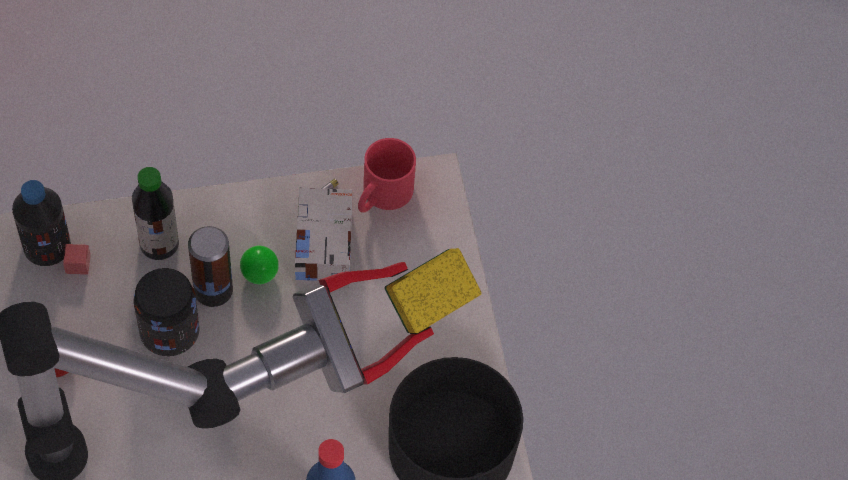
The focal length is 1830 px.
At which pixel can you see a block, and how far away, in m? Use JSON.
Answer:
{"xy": [76, 259], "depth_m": 2.464}

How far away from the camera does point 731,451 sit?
3.343 meters

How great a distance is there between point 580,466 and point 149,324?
1.191 meters

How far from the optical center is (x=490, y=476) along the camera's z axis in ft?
7.489

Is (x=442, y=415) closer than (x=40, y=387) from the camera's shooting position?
No

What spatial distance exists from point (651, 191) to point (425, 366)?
1.375 metres

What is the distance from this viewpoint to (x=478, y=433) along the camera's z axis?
2394 millimetres

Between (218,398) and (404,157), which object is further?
(404,157)

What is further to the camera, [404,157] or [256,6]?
[256,6]

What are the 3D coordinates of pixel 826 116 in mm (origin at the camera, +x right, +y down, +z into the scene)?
(820, -252, 3726)

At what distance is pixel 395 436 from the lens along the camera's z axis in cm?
238.7

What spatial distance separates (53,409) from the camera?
2190 mm

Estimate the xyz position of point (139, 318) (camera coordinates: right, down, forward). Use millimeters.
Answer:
(-368, 102, 2364)

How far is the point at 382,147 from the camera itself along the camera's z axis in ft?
8.348

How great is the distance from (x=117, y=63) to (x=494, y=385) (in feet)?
5.290

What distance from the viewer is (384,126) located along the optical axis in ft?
12.012

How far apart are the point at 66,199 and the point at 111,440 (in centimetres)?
125.4

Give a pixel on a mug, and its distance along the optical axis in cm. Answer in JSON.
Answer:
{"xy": [388, 175], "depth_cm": 258.6}

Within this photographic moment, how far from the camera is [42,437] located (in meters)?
2.217
